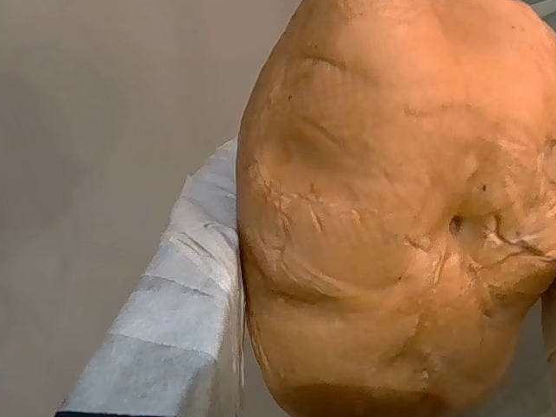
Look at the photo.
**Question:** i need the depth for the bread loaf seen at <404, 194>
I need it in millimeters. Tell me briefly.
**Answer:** Looks like 101 millimeters.

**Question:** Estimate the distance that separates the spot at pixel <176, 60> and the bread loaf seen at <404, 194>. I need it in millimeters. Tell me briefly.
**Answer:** Close to 251 millimeters.

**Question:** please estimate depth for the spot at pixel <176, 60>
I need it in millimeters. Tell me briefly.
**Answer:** 325 millimeters from the camera.

